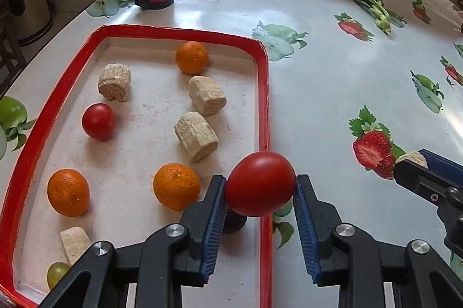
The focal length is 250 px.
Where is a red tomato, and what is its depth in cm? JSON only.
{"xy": [261, 181], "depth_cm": 10.6}
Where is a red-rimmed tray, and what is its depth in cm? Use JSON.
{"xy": [60, 115], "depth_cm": 19.3}
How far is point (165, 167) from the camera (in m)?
0.17
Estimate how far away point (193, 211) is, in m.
0.09
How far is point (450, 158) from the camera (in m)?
0.27
